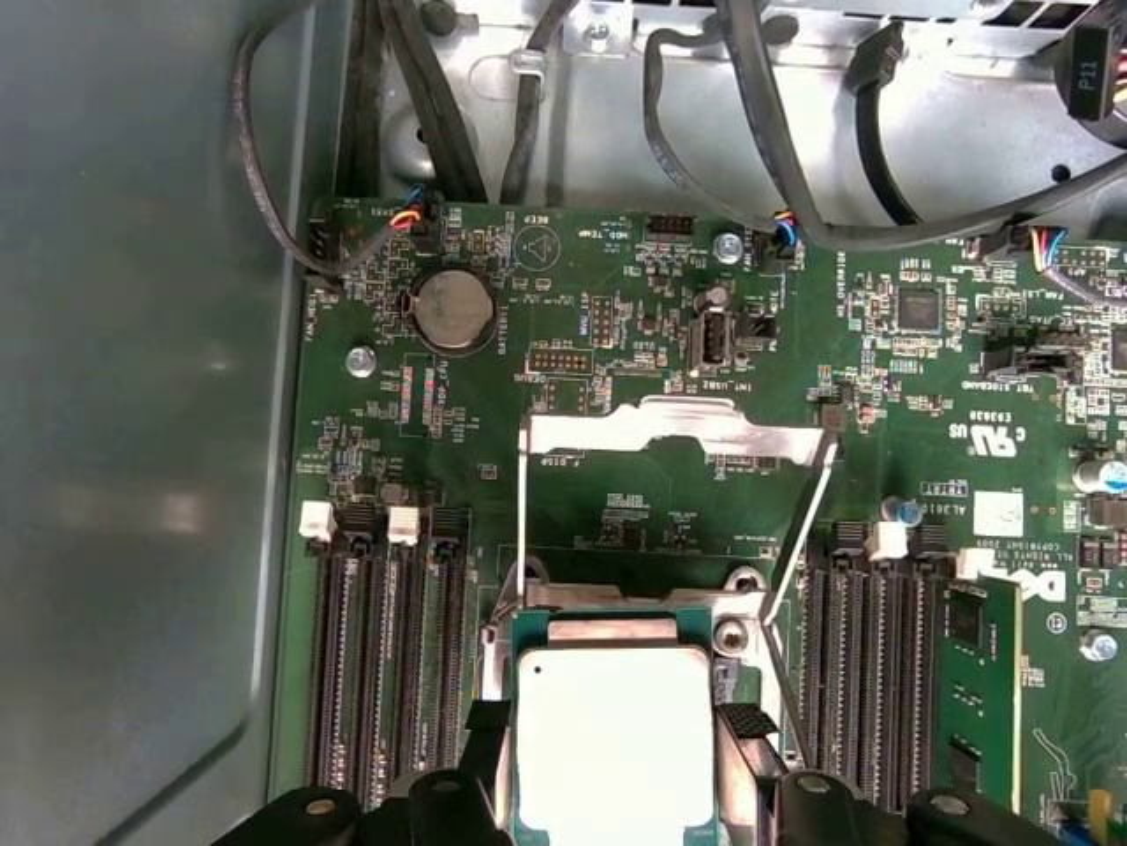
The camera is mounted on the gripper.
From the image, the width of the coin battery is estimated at 2.2 centimeters.
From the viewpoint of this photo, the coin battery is 17.6 centimeters away.
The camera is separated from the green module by 15.5 centimeters.
